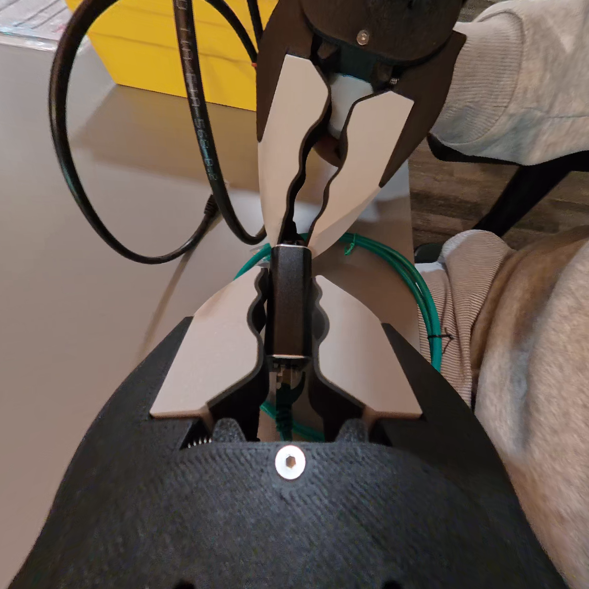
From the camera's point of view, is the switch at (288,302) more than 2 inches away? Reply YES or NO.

YES

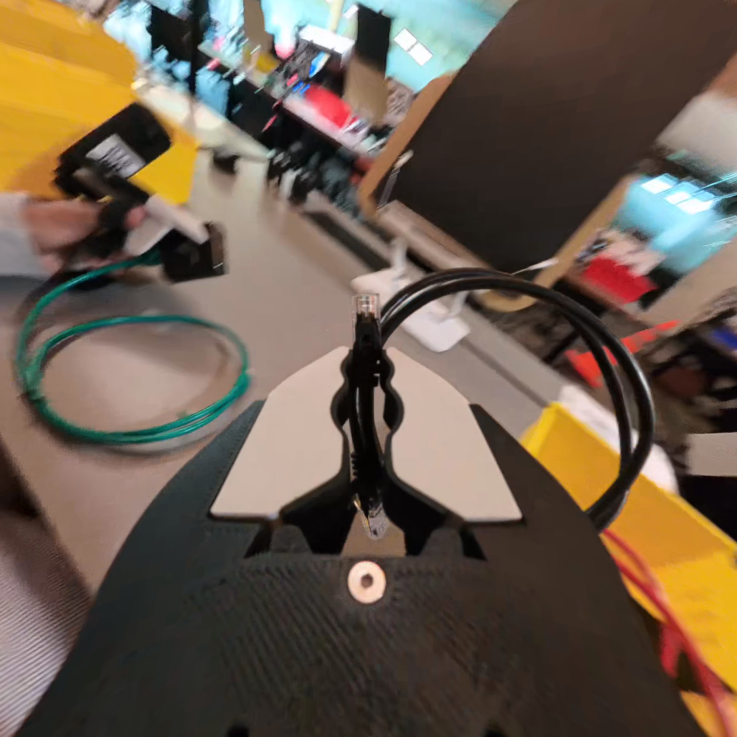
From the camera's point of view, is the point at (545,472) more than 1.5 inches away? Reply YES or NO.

YES

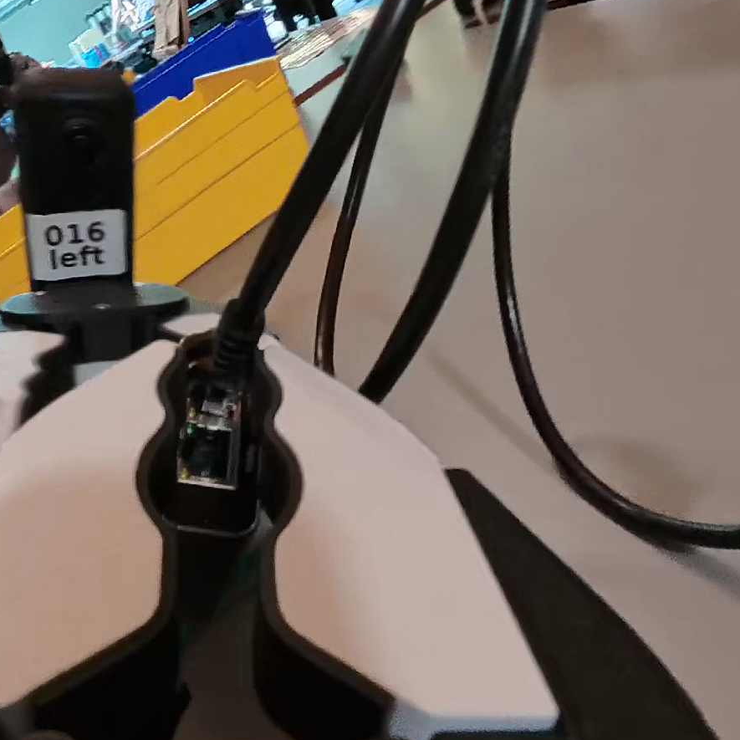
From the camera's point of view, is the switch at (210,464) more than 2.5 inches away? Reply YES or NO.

YES

